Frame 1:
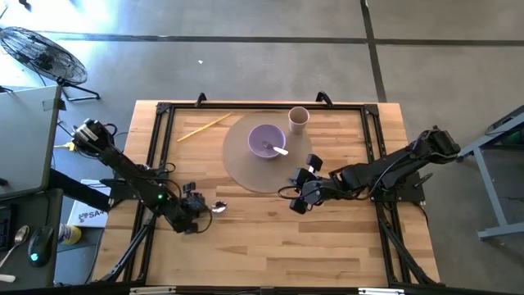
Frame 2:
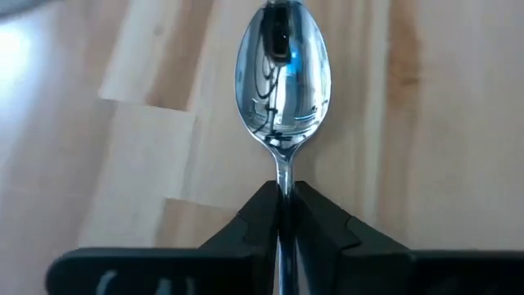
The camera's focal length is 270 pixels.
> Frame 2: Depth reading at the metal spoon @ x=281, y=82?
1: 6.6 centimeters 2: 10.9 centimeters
2
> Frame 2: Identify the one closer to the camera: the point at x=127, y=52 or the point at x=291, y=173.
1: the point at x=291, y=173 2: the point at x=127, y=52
1
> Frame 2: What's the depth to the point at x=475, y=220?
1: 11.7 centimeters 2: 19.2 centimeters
1
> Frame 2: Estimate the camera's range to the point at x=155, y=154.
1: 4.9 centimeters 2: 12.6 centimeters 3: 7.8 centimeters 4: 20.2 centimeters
2
